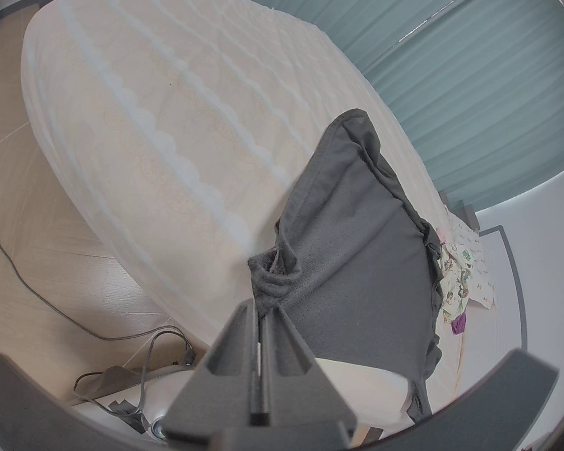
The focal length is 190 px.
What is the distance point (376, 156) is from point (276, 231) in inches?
11.02

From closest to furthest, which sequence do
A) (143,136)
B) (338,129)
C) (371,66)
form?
1. (143,136)
2. (338,129)
3. (371,66)

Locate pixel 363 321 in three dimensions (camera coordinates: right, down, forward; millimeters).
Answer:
(97, 113, 202)

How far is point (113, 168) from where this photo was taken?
0.092 m

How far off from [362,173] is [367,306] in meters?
0.209

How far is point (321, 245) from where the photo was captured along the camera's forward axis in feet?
0.610

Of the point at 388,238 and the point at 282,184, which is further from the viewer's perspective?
the point at 388,238

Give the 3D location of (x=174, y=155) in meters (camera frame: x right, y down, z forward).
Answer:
(-0.081, -0.052, 0.120)

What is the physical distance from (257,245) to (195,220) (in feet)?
0.171

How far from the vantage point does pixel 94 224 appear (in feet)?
0.302

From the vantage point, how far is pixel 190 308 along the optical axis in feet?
0.365

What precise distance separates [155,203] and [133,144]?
51 mm

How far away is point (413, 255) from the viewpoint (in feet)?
1.186

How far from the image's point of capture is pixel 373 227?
0.260 metres

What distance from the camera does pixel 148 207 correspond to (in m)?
0.104

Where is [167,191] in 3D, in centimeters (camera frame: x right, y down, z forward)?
(-7.9, -2.3, 11.3)

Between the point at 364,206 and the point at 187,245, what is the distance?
0.799 ft

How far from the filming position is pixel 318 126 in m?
0.266

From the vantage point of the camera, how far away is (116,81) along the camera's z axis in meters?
0.093

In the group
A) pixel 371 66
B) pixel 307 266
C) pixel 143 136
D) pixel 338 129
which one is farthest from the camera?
pixel 371 66

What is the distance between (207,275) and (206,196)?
0.057 meters

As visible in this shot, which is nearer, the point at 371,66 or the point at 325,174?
the point at 325,174

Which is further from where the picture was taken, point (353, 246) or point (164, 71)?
point (353, 246)
